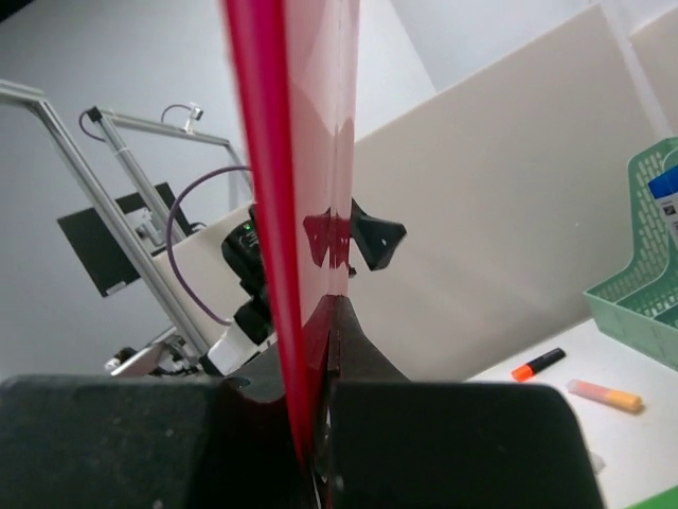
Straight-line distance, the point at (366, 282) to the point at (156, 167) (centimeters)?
159.6cm
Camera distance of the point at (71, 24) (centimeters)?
206.7cm
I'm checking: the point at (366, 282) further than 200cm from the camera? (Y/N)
N
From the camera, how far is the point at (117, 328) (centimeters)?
232.8cm
